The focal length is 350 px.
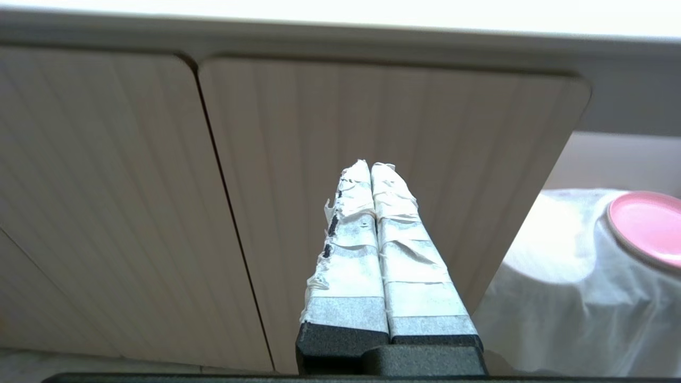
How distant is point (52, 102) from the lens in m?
0.384

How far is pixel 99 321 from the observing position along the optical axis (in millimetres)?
749

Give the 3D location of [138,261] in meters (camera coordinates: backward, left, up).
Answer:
(-0.579, 0.337, -0.113)

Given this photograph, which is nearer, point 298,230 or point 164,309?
point 298,230

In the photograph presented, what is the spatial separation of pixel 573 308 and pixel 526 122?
1.487 feet

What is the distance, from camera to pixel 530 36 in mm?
314

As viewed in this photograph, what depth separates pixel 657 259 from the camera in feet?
2.081

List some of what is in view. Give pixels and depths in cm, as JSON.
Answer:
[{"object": "cabinet door", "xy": [372, 116], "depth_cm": 37.2}]

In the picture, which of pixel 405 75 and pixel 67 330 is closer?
pixel 405 75

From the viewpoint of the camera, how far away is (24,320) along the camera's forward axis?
774 mm

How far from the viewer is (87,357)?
934mm

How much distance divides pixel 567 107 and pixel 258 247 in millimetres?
435

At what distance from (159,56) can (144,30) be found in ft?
0.079

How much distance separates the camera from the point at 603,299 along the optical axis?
62.6 cm

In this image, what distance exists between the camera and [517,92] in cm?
34.5

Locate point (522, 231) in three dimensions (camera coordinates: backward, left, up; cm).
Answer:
(-69.6, -37.0, -7.6)

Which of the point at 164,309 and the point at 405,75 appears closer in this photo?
the point at 405,75

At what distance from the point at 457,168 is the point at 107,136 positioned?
41.6cm
